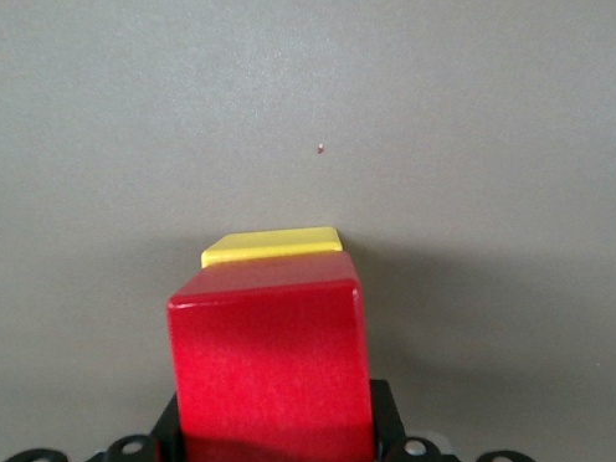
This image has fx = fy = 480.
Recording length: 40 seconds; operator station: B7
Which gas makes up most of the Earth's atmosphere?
Nitrogen

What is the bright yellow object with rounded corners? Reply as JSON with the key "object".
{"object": "block"}

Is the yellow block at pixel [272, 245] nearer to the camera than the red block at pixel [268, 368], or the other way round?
the red block

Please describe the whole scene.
A large red block fills the lower middle of the view, with a yellow block showing just beyond it against a plain grey surface. Black gripper parts with round holes are visible along the bottom edge. A shadow falls to the right, and a tiny reddish speck sits on the grey surface above the blocks.

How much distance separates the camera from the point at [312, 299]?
4.7 in

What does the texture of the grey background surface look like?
Plain and finely speckled

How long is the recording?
40 seconds

